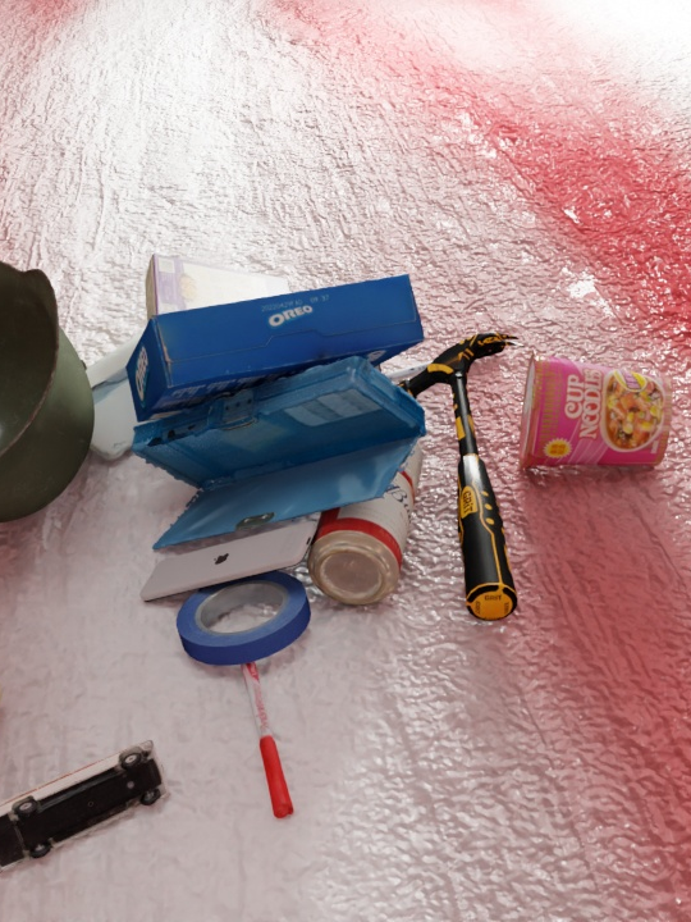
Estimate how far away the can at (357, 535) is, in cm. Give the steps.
Opposite edges: (415, 444), (382, 599)
Real size parallel to the image plane: about 12.0 cm
Apparent size = sqrt((415 - 382)^2 + (599 - 444)^2) = 158 px
Focal length: about 1170 px
Distance = focal length * real size / apparent size = 1170 * 12.0 / 158 = 88.9 cm
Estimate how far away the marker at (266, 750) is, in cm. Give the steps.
Opposite edges: (250, 662), (284, 818)
Real size parallel to the image plane: about 10.3 cm
Apparent size = sqrt((284 - 250)^2 + (818 - 662)^2) = 160 px
Distance = focal length * real size / apparent size = 1170 * 10.3 / 160 = 75.3 cm
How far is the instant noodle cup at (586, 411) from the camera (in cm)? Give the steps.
Opposite edges: (522, 411), (672, 411)
Real size parallel to the image plane: about 12.0 cm
Apparent size = 672 - 522 = 150 px
Distance = focal length * real size / apparent size = 1170 * 12.0 / 150 = 93.6 cm
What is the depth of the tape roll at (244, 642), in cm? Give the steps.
Opposite edges: (180, 638), (309, 605)
Real size parallel to the image plane: about 9.5 cm
Apparent size = sqrt((309 - 180)^2 + (638 - 605)^2) = 133 px
Distance = focal length * real size / apparent size = 1170 * 9.5 / 133 = 83.6 cm
